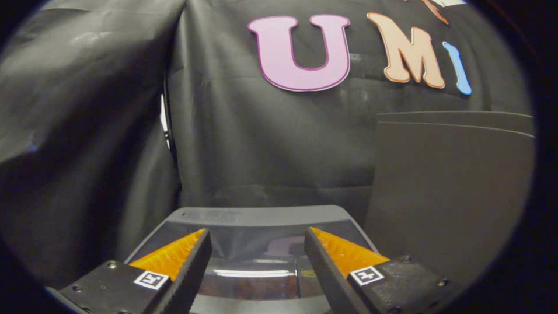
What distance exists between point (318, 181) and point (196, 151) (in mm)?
336

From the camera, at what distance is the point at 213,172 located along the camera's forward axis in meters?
0.484

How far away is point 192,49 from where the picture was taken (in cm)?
39.9

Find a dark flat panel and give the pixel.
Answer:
(452, 195)

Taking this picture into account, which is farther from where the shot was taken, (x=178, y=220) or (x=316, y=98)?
(x=316, y=98)

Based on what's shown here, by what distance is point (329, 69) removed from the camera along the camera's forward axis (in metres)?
0.451

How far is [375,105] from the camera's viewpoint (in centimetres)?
47.1

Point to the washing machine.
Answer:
[256, 310]

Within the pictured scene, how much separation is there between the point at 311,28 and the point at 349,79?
0.661 ft

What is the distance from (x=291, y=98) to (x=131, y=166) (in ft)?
1.409

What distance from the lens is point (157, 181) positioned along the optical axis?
1.301 feet

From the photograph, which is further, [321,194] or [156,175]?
[321,194]

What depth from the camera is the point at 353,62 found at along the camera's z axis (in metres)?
0.443

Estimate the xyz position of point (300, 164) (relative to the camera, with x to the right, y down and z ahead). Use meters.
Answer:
(0.058, 0.022, 0.502)

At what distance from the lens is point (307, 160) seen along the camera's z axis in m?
0.501

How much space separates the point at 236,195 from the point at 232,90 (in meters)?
0.324

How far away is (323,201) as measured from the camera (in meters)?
0.527

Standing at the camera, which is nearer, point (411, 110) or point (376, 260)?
point (376, 260)

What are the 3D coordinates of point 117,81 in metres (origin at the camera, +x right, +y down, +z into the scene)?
(-0.318, -0.175, 0.248)
